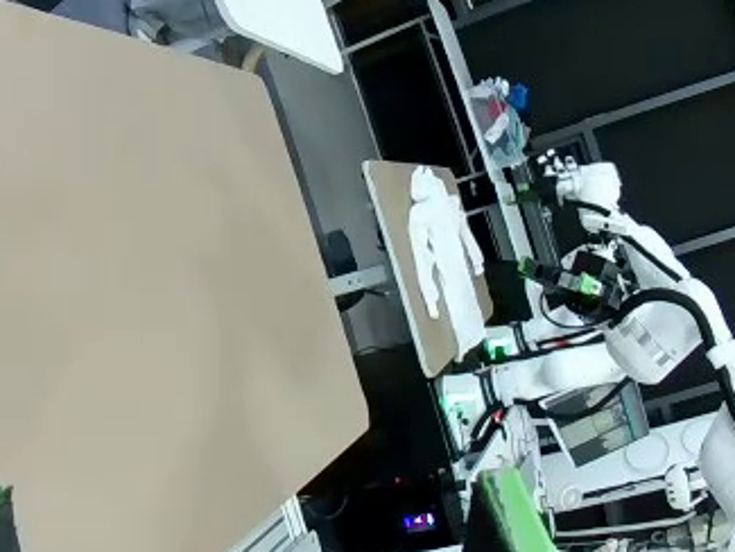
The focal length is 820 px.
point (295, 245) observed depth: 4.0 ft
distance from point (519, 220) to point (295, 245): 11.1 ft
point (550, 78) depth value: 14.3 ft
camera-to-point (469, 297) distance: 8.8 ft
